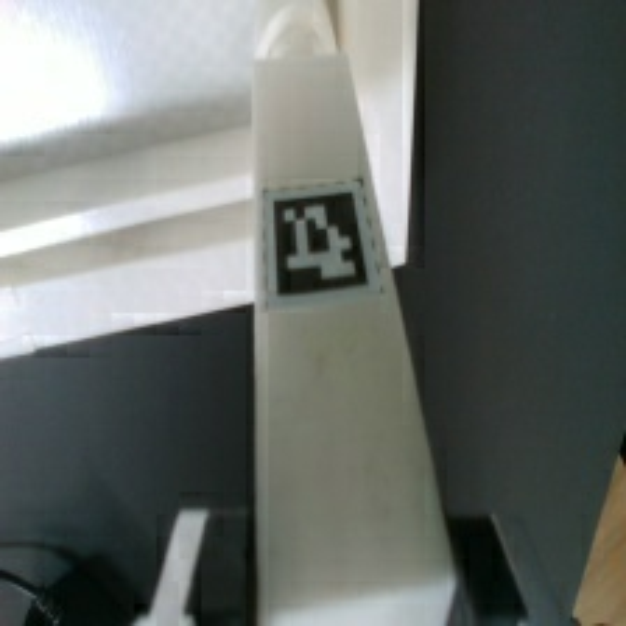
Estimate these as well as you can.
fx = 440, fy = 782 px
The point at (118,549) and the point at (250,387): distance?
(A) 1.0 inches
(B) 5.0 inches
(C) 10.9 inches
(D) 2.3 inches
(B) 5.0 inches
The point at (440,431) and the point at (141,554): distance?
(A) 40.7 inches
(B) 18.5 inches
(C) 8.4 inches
(C) 8.4 inches
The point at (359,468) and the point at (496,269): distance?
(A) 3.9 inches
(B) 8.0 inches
(B) 8.0 inches
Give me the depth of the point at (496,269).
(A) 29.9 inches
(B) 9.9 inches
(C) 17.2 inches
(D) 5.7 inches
(B) 9.9 inches
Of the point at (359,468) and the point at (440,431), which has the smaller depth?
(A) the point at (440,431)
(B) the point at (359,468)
(B) the point at (359,468)
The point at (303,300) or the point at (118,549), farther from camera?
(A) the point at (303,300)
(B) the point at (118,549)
(B) the point at (118,549)
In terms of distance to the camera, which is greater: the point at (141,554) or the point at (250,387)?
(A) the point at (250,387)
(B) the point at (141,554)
(B) the point at (141,554)
